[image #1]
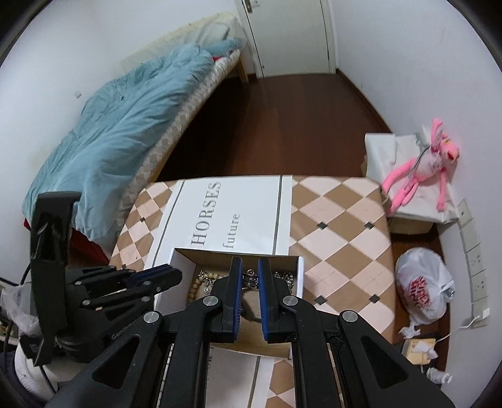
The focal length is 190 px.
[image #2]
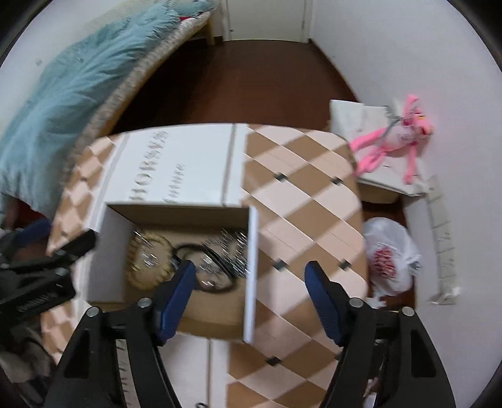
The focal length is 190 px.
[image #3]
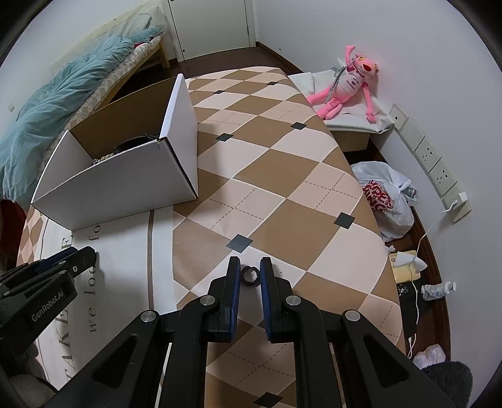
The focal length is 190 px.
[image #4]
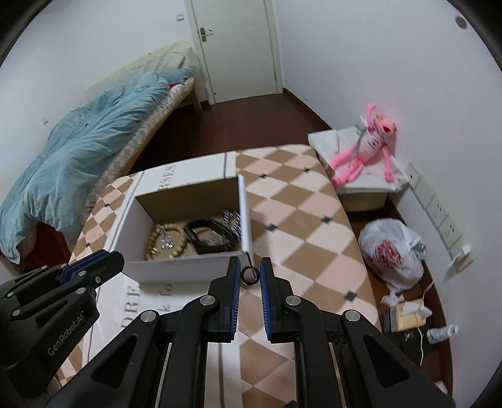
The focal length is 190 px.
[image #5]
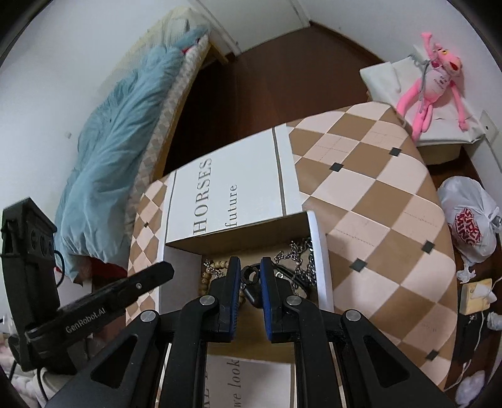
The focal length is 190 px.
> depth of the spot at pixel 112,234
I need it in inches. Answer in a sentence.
In this image, the depth of the spot at pixel 112,234 is roughly 15.4 in.
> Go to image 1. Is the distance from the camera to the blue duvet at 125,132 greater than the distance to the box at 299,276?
yes
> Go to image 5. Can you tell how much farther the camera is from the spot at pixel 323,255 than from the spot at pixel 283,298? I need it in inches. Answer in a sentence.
Relative to the camera, the spot at pixel 323,255 is deeper than the spot at pixel 283,298 by 2.1 in.
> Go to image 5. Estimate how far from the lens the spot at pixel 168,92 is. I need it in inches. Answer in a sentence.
The image puts the spot at pixel 168,92 at a depth of 28.2 in.
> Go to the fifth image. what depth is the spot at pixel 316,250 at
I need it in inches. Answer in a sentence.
The spot at pixel 316,250 lies at roughly 5.1 in from the camera.
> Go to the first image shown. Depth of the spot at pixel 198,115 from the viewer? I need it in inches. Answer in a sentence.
From the lens, the spot at pixel 198,115 is about 62.9 in away.
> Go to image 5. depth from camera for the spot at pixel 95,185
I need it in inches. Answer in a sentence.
The z-distance from the camera to the spot at pixel 95,185 is 15.2 in.
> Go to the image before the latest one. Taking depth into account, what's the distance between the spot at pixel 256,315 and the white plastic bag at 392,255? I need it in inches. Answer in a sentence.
The distance separating the spot at pixel 256,315 and the white plastic bag at 392,255 is roughly 19.6 in.
